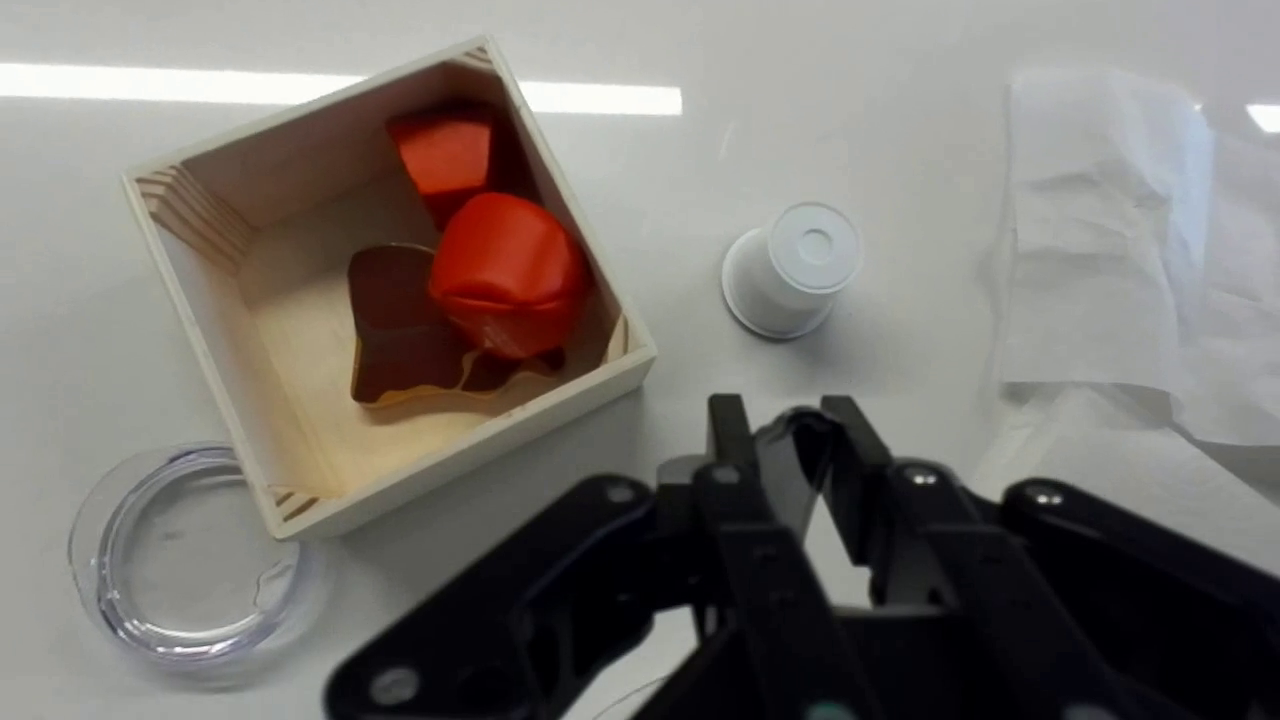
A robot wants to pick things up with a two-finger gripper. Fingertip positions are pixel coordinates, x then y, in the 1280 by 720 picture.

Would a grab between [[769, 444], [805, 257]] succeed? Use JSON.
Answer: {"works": false, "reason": "finger_hits_object"}

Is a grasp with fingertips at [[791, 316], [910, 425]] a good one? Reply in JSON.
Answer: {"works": false, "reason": "finger_hits_object"}

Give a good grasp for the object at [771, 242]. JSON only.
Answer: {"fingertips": [[726, 223], [843, 328]]}

